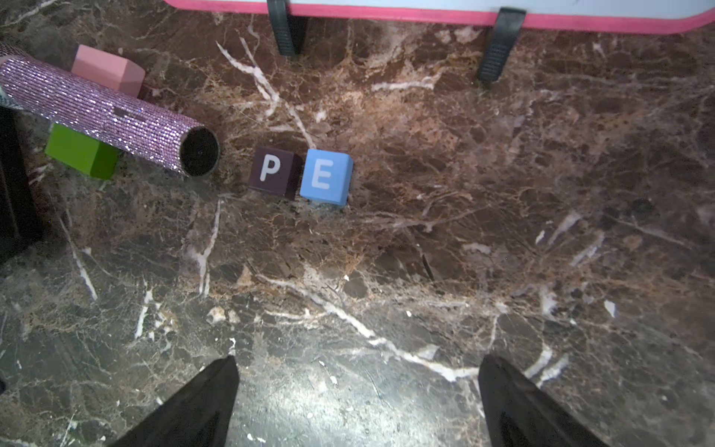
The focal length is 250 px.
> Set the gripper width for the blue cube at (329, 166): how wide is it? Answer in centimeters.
3.2 cm.
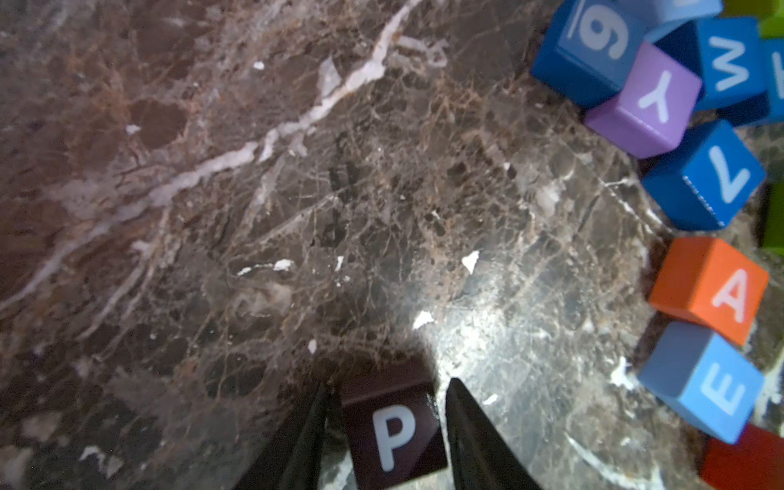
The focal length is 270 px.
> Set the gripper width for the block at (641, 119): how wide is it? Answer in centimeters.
2.9 cm.
